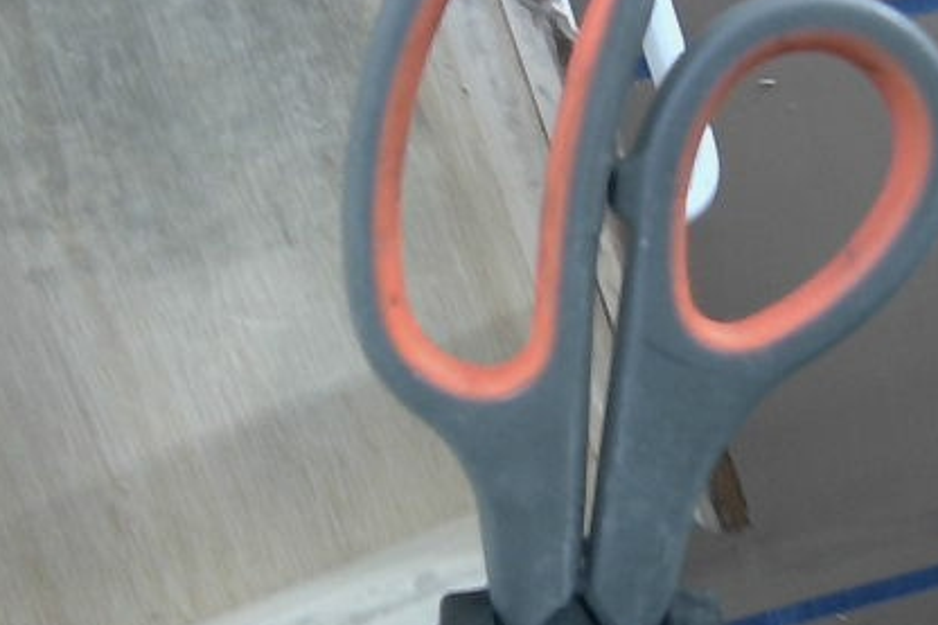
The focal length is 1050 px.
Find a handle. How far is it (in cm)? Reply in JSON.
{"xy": [510, 416], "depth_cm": 14.0}
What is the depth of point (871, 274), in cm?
14.0
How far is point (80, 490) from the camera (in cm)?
30.2
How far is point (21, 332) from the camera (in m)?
0.297
